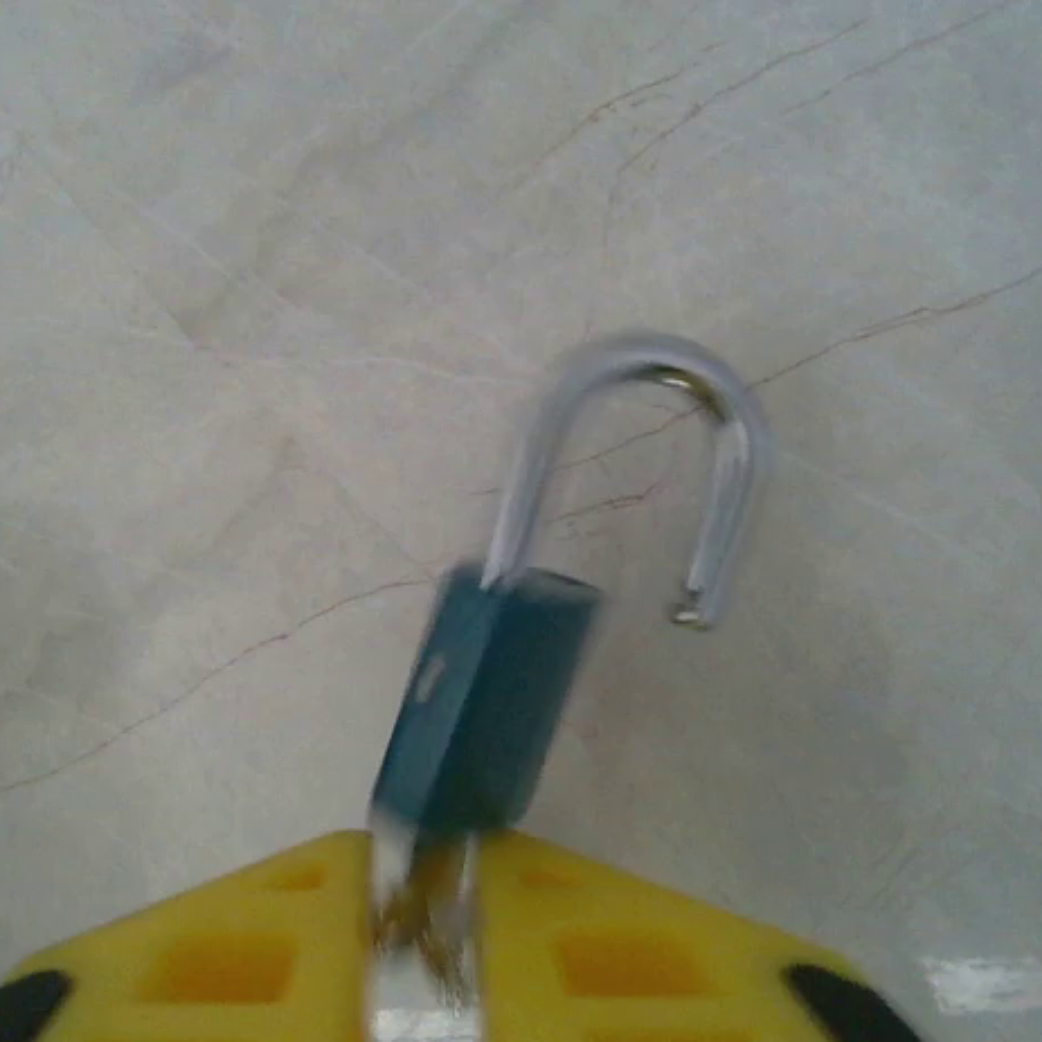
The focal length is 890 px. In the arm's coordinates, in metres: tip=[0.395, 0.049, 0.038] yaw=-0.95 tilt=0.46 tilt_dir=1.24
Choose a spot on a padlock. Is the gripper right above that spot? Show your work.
Padlock: pixel (500, 653)
Where the gripper would land: (422, 876)
Error right in the image ≈ 0.008 m
Error up in the image ≈ 0.024 m
Image right, in the arm's axes = (cos(yaw), sin(yaw)) = (cos(-0.95), sin(-0.95)) = (0.582, -0.813)
Image up, in the arm's axes = (-sin(yaw), cos(yaw)) = (0.813, 0.582)
Move = error right · image right + error up · image up = 0.008 · (0.582, -0.813) + 0.024 · (0.813, 0.582) = (0.024, 0.007) m
Target = tip + move = (0.395, 0.049) + (0.024, 0.007) = (0.419, 0.056) m
Length of the move = √(0.024² + 0.007²) = 0.025 m
Lined up (within 0.02 m)? 0.025 ≥ 0.02, so no
